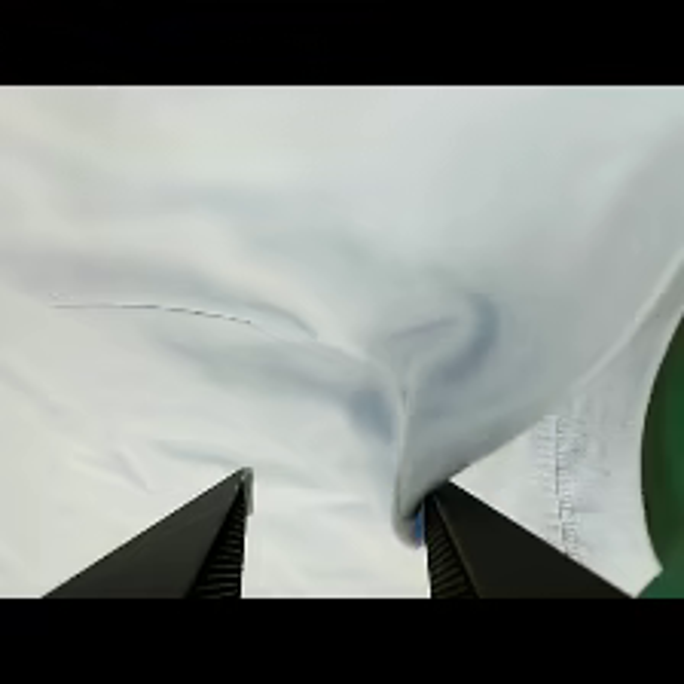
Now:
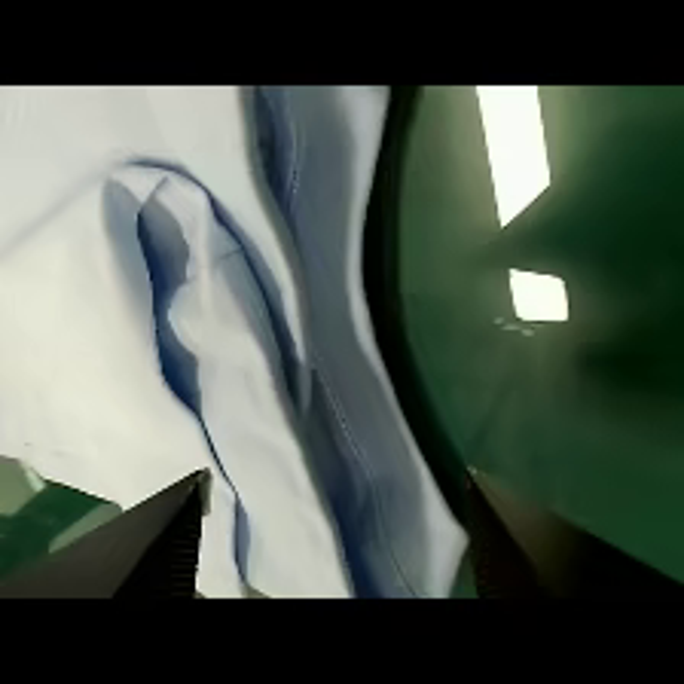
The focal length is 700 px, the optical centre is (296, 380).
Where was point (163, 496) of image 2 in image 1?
on the gripper
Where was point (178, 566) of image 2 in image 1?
on the gripper
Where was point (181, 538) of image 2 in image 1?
on the gripper
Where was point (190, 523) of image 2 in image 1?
on the gripper
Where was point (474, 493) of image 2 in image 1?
on the gripper
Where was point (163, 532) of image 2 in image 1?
on the gripper
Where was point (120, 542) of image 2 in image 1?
on the gripper
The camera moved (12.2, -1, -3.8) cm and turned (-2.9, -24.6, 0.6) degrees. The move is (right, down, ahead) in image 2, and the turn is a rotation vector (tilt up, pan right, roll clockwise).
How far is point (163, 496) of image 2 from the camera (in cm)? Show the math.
In image 1: it moves with the camera, so can't triangulate
Depth ≈ 17.7 cm
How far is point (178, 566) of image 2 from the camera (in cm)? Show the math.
In image 1: it moves with the camera, so can't triangulate
Depth ≈ 17.2 cm
